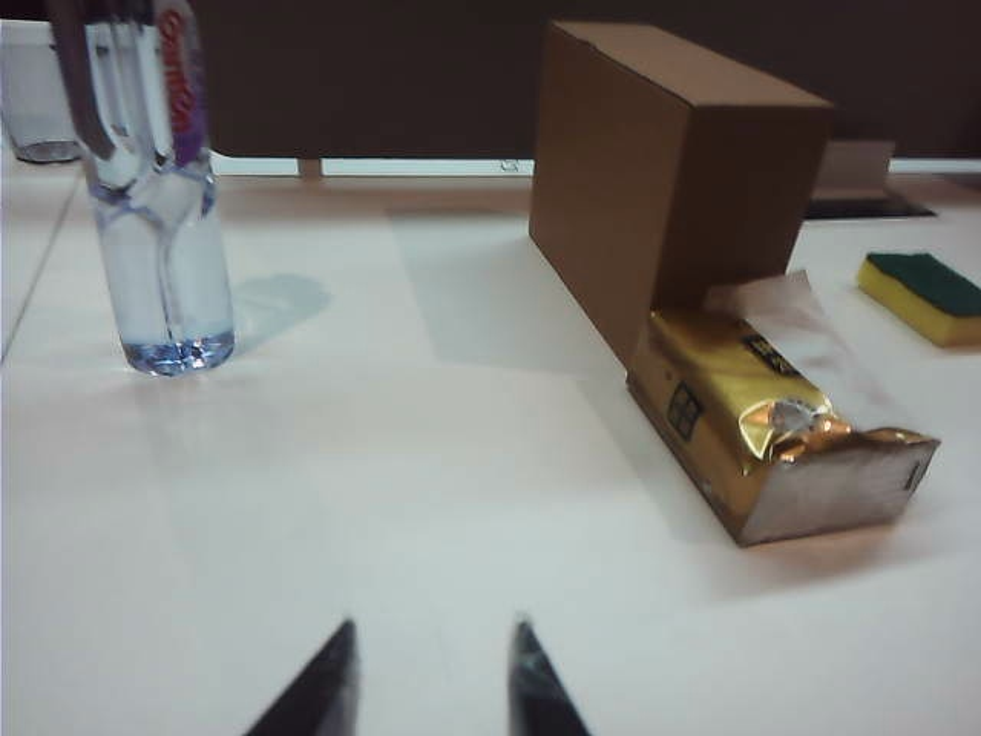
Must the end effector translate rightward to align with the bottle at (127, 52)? no
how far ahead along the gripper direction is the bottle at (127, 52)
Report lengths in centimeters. about 27.5 cm
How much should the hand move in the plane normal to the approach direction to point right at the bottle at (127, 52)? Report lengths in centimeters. left: 16.1 cm, then up: 5.2 cm
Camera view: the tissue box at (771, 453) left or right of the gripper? right
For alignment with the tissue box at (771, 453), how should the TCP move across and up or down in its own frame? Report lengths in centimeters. right: 13.1 cm, then down: 11.0 cm
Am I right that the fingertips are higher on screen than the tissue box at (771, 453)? no
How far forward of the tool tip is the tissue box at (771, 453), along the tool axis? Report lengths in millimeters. about 199 mm
